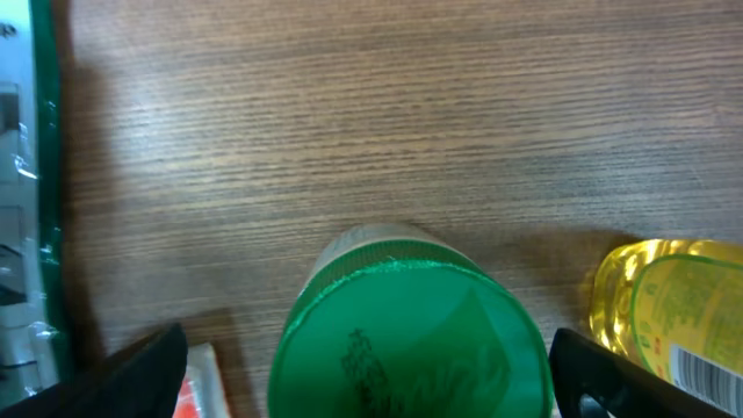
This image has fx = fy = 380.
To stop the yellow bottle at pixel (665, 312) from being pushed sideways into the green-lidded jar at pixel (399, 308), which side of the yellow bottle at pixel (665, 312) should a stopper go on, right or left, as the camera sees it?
left
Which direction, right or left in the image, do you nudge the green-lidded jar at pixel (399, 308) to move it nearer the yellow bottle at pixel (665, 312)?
right
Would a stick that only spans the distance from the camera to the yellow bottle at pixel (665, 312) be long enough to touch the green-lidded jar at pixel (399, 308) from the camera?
yes
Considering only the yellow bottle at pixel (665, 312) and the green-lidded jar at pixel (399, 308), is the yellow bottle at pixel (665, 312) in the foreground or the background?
the background
